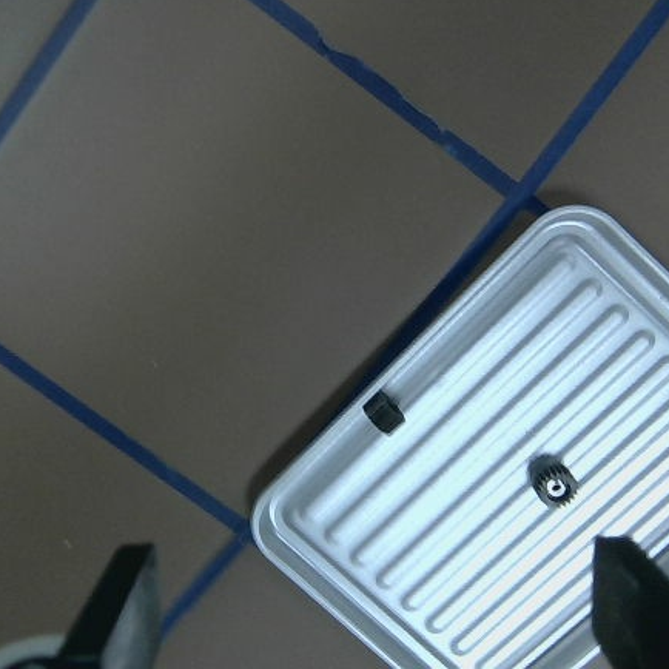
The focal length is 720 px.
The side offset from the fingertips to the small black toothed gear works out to 115 mm right.
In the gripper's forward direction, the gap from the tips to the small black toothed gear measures 225 mm.
